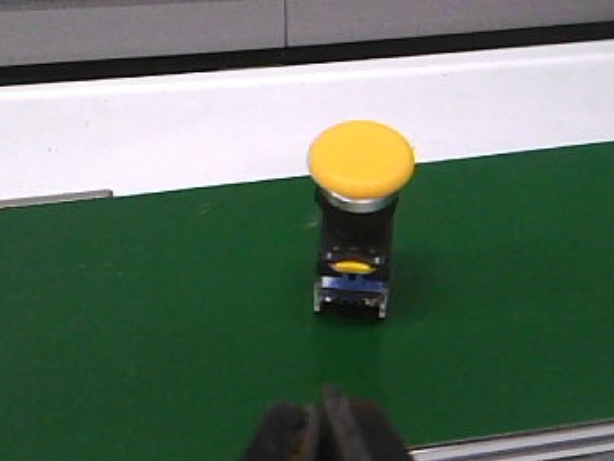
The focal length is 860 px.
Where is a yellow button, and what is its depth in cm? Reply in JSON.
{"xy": [362, 159], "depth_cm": 29.2}
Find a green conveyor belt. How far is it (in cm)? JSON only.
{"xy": [112, 343], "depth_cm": 34.0}
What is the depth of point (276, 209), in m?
0.391
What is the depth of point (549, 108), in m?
0.552
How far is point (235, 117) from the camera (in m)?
0.542
